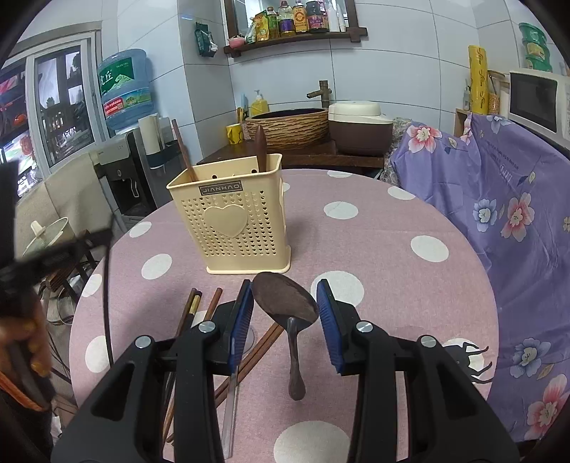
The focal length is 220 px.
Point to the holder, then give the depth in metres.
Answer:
(232,221), 0.266 metres

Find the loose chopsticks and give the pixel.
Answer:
(213, 302)

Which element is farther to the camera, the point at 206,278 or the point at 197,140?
the point at 197,140

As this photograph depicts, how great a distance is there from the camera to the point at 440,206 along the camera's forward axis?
0.618 metres

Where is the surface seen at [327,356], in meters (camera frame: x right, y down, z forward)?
(0.045, 0.136, 0.205)

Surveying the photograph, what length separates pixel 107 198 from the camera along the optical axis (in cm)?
88.2

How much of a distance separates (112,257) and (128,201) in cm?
70.6

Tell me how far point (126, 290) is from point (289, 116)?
2.438 feet

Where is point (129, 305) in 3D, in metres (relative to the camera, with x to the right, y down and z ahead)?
(-0.260, 0.126, 0.282)

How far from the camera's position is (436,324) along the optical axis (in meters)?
0.203

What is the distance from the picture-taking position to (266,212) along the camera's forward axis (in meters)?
0.255

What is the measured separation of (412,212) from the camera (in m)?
0.400

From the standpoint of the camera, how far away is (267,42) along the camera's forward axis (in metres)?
0.812

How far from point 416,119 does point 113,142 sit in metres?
1.509

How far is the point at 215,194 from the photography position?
0.800ft

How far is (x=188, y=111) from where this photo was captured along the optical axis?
0.838 m

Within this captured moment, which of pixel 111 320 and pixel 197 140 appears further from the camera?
pixel 197 140

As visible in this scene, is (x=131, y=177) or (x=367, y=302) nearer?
(x=367, y=302)

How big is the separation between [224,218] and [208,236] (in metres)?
0.045
